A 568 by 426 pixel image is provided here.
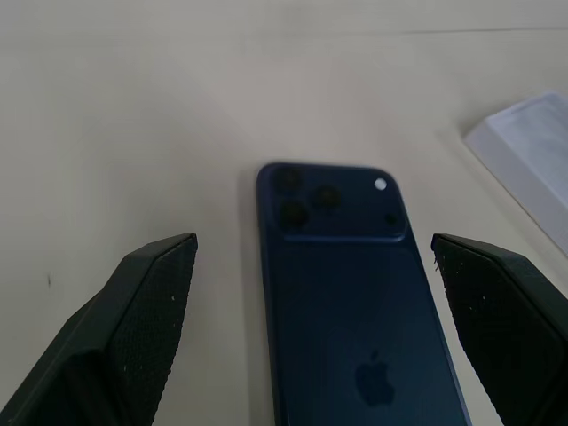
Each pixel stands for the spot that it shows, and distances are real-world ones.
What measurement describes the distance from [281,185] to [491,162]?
0.140m

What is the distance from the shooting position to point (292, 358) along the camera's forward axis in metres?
0.125

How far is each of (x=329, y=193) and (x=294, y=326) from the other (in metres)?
0.064

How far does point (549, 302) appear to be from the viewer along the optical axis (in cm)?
6.2

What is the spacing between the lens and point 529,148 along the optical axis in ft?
0.738

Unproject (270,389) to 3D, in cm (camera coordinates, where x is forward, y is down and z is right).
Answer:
(12.2, 6.1, -0.6)

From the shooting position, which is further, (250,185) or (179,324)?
(250,185)

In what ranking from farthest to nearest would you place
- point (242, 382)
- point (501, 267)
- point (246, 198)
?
1. point (246, 198)
2. point (242, 382)
3. point (501, 267)

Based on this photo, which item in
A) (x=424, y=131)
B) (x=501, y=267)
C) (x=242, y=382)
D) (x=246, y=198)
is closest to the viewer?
(x=501, y=267)

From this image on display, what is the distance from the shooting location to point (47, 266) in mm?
124

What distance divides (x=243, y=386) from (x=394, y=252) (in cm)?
8.7

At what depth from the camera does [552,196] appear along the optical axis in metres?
0.202

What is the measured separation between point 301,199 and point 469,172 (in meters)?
0.112

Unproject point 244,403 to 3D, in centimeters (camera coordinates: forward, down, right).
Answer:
(11.6, 6.4, -1.4)

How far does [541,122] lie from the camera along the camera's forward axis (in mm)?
241

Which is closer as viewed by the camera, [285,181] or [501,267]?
[501,267]

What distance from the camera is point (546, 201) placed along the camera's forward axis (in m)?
0.204

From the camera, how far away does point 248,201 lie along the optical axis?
0.510 feet

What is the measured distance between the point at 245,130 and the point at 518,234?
0.530ft

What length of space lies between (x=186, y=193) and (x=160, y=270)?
0.080m

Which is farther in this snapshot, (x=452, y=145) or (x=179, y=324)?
(x=452, y=145)

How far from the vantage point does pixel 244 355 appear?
124 millimetres

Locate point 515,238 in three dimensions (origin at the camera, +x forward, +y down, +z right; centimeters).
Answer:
(19.0, 1.3, 12.8)
